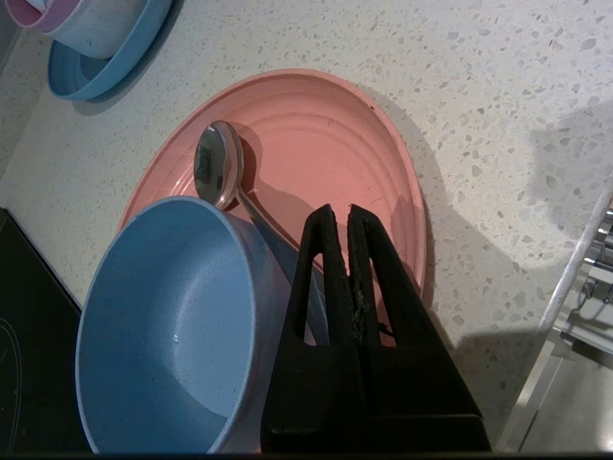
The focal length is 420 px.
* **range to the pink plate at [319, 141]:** 22 centimeters
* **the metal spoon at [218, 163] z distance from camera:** 23 centimeters
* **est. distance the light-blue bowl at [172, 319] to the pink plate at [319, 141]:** 12 centimeters
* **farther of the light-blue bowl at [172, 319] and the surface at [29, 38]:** The surface at [29, 38]
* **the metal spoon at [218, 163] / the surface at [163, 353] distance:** 11 centimeters
